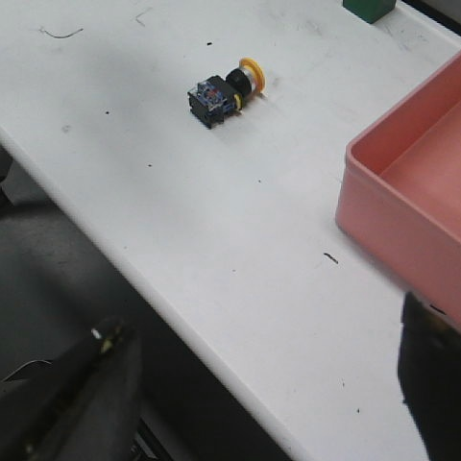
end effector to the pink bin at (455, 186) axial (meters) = 0.34
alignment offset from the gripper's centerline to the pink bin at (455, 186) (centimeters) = 19 to the right, 6 down
